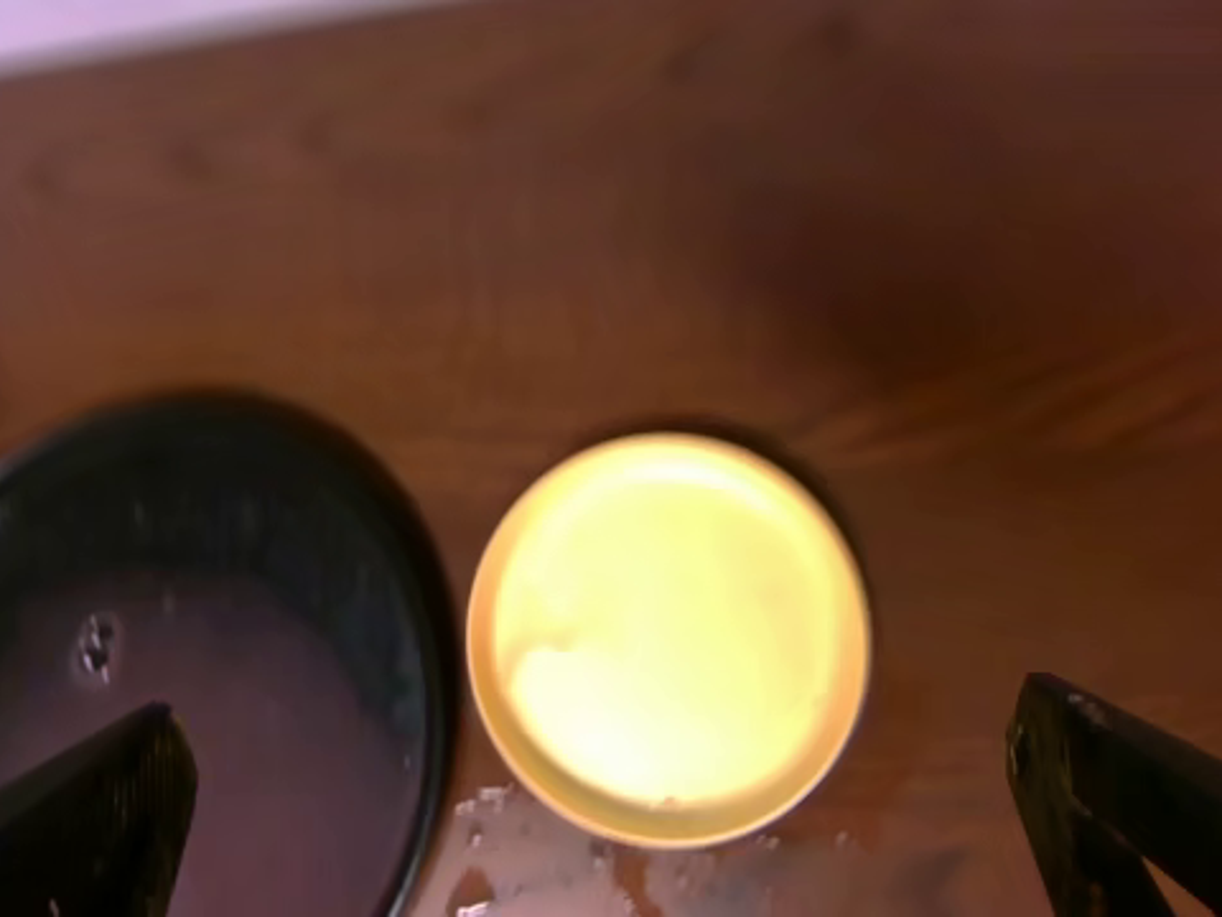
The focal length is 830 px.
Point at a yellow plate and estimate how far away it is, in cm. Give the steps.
Pixel: (670, 632)
Edge pixels: (668, 434), (668, 846)
Apparent span = 846 - 434 = 412 px
Real span: about 19.3 cm
Distance = focal length * real span / apparent span = 830 * 19.3 / 412 = 38.9 cm
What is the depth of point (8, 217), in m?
0.569
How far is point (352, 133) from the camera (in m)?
0.541
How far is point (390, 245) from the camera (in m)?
0.511
